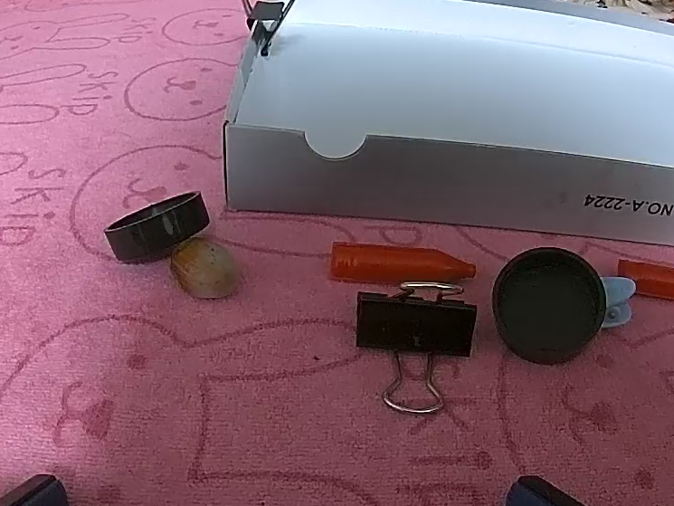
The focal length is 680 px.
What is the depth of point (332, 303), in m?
0.209
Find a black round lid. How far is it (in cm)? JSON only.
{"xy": [547, 297], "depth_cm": 19.0}
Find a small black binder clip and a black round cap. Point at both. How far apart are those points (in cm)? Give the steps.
Small black binder clip: pixel (402, 321), depth ≈ 18.8 cm
Black round cap: pixel (150, 232), depth ≈ 20.5 cm
Offset across the image ≈ 7.9 cm
Depth offset = 20.5 - 18.8 = 1.7 cm
Straight-line distance = √(offset across the image² + depth offset²) = √(7.9² + 1.7²) = 8.1 cm
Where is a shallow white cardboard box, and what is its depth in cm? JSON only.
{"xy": [412, 100], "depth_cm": 31.5}
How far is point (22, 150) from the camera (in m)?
0.282
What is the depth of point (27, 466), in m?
0.163
